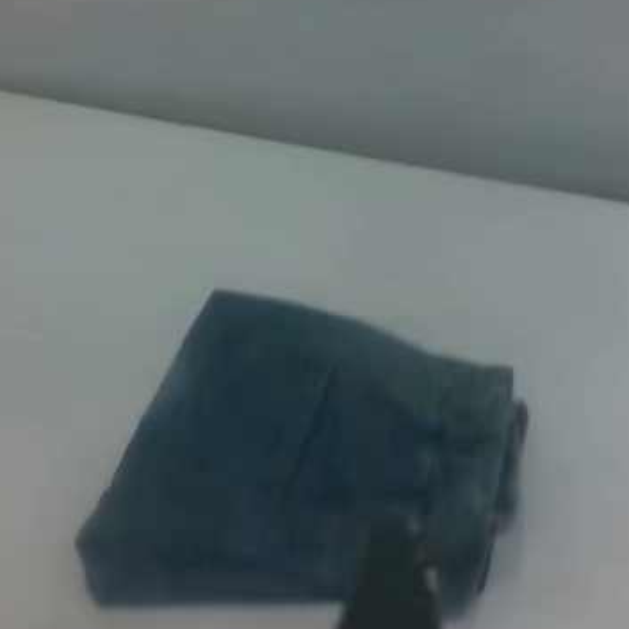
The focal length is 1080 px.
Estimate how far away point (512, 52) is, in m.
0.898
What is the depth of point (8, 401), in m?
0.798
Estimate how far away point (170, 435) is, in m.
0.728
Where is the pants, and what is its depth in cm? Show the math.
Pixel: (280, 457)
Edge pixels: (128, 445), (518, 488)
Apparent span = √((518 - 128)² + (488 - 445)²) = 392 px
True span ≈ 25.6 cm
Distance from the camera = focal length · true span / apparent span = 1080 · 25.6 / 392 = 70.5 cm
